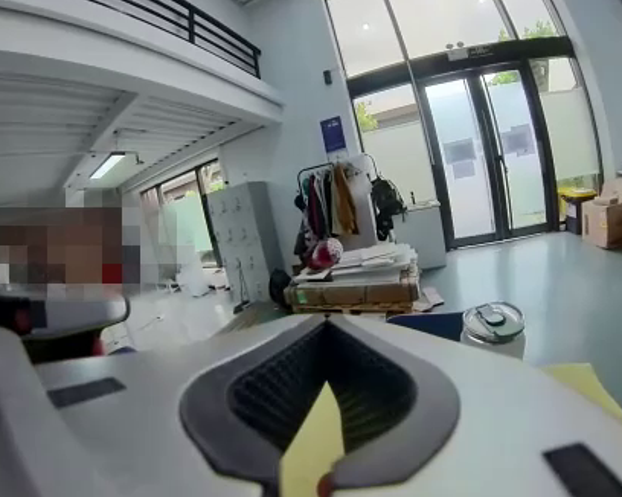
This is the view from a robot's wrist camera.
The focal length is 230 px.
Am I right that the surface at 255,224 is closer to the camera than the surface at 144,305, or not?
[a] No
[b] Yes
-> [b]
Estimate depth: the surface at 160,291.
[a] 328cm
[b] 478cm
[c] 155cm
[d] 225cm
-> [b]
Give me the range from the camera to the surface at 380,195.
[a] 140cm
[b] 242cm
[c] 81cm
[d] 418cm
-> [b]
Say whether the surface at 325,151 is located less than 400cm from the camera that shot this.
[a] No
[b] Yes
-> [b]
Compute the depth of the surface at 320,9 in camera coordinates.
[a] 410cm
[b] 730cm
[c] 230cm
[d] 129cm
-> [c]
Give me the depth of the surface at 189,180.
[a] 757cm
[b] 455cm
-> [b]
